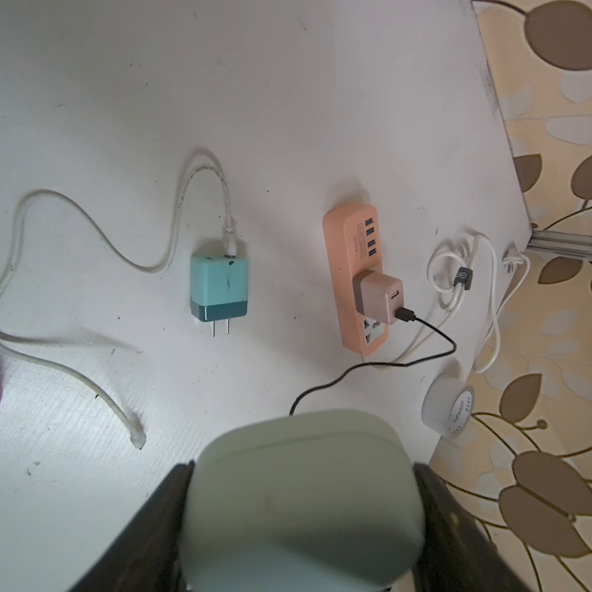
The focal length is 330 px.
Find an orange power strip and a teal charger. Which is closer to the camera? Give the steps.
Orange power strip: pixel (351, 224), depth ≈ 32.1 cm
Teal charger: pixel (218, 274), depth ≈ 25.0 cm
Depths: 25.0 < 32.1
Answer: teal charger
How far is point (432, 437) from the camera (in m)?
0.62
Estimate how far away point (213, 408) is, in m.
0.30
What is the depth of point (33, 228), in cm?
19.7
